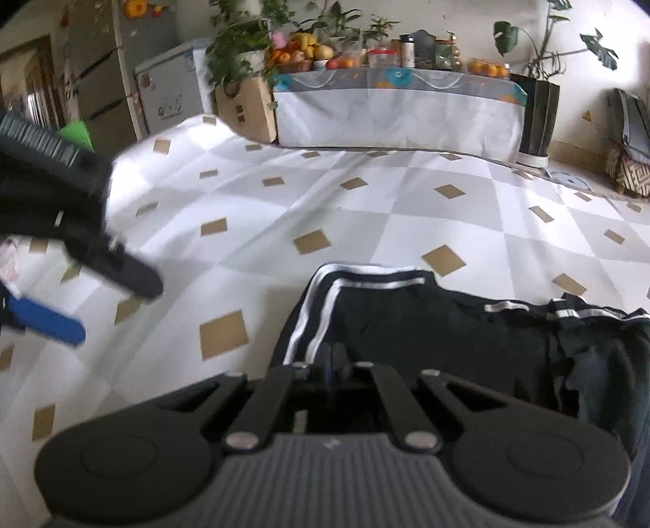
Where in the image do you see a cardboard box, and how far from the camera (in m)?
(244, 110), 1.316 m

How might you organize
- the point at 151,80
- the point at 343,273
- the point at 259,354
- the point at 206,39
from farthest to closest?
the point at 151,80, the point at 206,39, the point at 343,273, the point at 259,354

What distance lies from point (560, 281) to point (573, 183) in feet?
4.079

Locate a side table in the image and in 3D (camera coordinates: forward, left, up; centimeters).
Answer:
[398,110], at (122.9, -31.4, 79.4)

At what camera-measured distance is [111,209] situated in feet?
1.605

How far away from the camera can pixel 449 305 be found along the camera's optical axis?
0.256m

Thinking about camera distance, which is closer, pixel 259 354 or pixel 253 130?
pixel 259 354

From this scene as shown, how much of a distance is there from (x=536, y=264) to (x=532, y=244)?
0.049 meters

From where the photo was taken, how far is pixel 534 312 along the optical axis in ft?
0.766

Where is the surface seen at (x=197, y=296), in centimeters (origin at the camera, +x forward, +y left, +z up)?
(29.5, 13.9, -1.6)

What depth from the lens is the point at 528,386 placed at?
0.170 meters

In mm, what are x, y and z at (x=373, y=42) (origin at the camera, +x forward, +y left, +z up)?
(1234, -222, 1264)

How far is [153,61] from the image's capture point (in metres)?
1.171

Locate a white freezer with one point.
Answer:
(171, 89)

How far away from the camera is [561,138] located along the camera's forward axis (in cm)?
123.2

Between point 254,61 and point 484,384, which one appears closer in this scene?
point 484,384

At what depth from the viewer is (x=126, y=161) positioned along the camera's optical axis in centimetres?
53.2

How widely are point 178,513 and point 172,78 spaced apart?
73.55 inches

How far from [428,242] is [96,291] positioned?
453 millimetres

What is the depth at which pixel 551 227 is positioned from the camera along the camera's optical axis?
0.389 m
